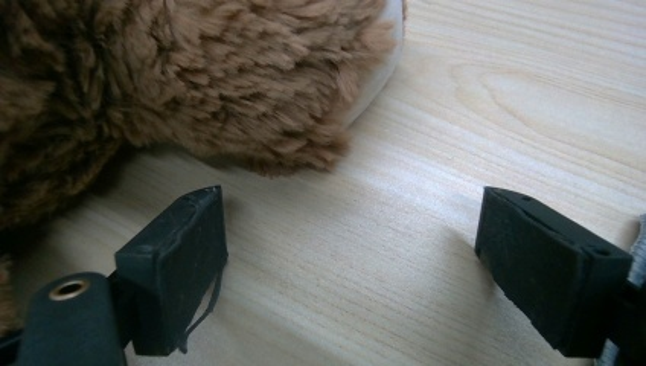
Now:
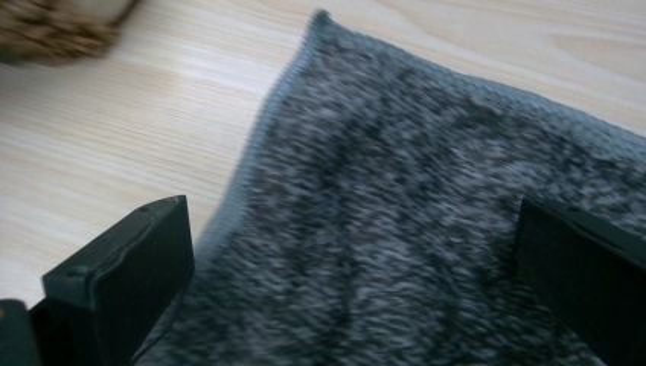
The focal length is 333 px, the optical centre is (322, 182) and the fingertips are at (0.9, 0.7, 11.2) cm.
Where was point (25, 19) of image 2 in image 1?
[290, 132]
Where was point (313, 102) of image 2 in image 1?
out of view
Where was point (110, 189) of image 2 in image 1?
out of view
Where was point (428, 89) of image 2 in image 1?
out of view
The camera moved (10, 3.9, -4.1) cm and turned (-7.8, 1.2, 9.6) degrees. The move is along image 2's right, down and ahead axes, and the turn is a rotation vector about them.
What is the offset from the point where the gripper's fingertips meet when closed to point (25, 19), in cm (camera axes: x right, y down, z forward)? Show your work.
Match in image 1: (290, 132)
Lens distortion: small
With the camera's turn undone = (290, 132) rotated by (7.8, -1.2, -9.6) degrees = (270, 91)
Parallax in x = 270 - 25 = 245 px
Pixels from centre = 270 - 322 = -52 px
Depth = (focal length × move right - pixels from centre × move ahead) / parallax = (333 × 10 - (-52) × (-4.1)) / 245 = (3330 - 213.2) / 245 = 3116.8 / 245 = 12.7 cm
Right of the camera = (x - centre x) × depth / focal length = (25 - 322) × 12.7 / 333 = -11.3 cm
Down from the camera = (y - centre y) × depth / focal length = (19 - 182) × 12.7 / 333 = -6.2 cm
From the fingertips = (right, down, depth) - fingertips = (-11.3, -6.2, 12.7) - (0.9, 0.7, 11.2) = (-12.2, -6.9, 1.5) cm
Between the fingers? no
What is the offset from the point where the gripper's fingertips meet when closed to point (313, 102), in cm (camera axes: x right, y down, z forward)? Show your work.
Match in image 1: out of view, so can't triangulate
Depth by eye ≈ 11.5 cm
Right of the camera = (x - centre x) × depth / focal length = (313 - 322) × 11.5 / 333 = -0.3 cm
Down from the camera = (y - centre y) × depth / focal length = (102 - 182) × 11.5 / 333 = -2.8 cm
From the fingertips = (right, down, depth) - fingertips = (-0.3, -2.8, 11.5) - (0.9, 0.7, 11.2) = (-1.2, -3.5, 0.3) cm
Between the fingers? no
